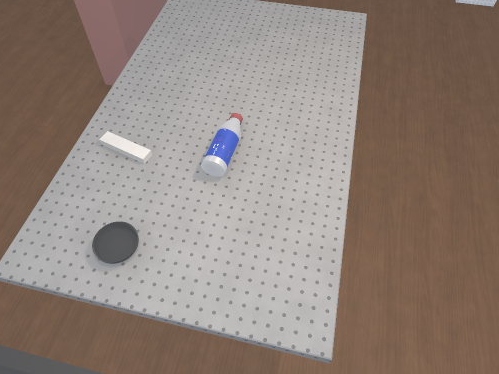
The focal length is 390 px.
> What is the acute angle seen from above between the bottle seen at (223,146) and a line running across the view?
72°
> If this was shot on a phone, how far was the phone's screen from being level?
35°
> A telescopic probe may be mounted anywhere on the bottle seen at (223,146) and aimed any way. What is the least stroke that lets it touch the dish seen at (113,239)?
7.4 inches
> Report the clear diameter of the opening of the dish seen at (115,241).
3.3 inches
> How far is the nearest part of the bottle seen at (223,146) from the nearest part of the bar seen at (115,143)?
5.0 inches
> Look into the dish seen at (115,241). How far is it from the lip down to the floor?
0.6 inches
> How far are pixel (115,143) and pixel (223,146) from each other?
10.0 inches
